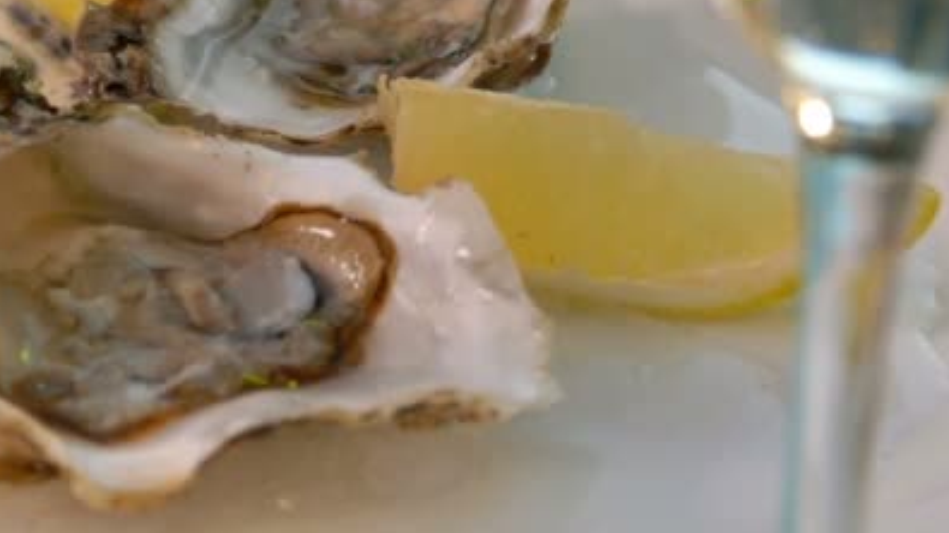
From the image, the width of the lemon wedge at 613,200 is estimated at 26mm.
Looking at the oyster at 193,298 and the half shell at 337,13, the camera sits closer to the oyster.
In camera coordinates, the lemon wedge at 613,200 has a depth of 405mm.
